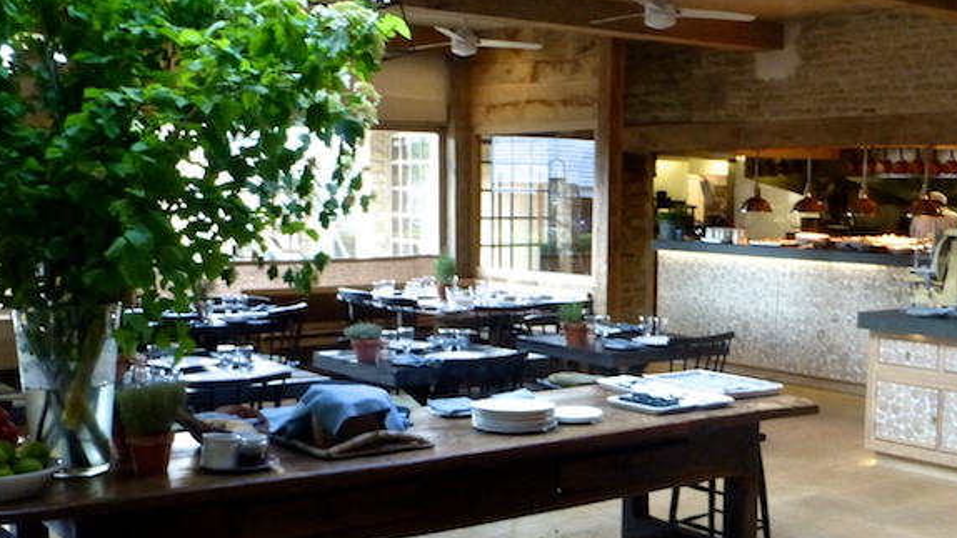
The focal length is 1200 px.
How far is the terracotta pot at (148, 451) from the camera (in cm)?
350.8
